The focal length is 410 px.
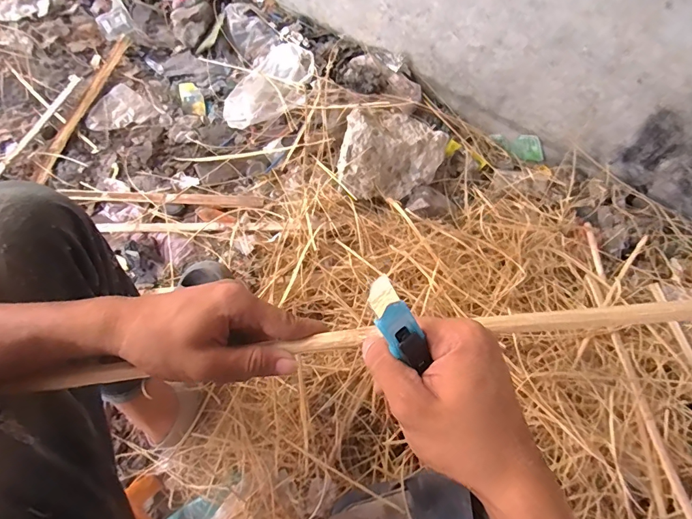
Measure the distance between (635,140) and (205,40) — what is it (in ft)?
3.270

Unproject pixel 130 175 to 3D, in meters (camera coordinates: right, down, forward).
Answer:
(-0.473, -0.184, 0.880)

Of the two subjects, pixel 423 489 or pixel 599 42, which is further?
pixel 599 42

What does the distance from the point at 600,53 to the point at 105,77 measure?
1043 mm

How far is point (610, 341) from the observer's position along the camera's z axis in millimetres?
784

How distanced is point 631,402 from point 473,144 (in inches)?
23.48

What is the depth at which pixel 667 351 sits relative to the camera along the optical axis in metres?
0.778

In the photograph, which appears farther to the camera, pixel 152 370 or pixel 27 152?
pixel 27 152

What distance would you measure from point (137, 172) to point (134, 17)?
48.6 cm

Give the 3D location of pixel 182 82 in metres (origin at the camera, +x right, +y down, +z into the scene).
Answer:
(-0.393, -0.425, 0.973)

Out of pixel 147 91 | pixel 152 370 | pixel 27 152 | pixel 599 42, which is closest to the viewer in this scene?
pixel 152 370

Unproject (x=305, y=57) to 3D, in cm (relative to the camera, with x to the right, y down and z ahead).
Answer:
(-9.5, -46.9, 94.8)

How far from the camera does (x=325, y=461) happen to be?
70.5 cm

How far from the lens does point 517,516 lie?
0.216 metres

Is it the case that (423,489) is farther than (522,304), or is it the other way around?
(522,304)

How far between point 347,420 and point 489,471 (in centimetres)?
52.7

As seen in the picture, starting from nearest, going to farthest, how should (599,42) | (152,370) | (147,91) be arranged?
1. (152,370)
2. (599,42)
3. (147,91)

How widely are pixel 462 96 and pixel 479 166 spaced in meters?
0.166

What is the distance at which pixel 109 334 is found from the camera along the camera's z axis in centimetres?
27.3

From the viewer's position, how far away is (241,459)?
690mm

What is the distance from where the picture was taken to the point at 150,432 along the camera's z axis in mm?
635

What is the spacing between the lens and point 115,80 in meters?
0.963

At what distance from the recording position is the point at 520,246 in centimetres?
84.4
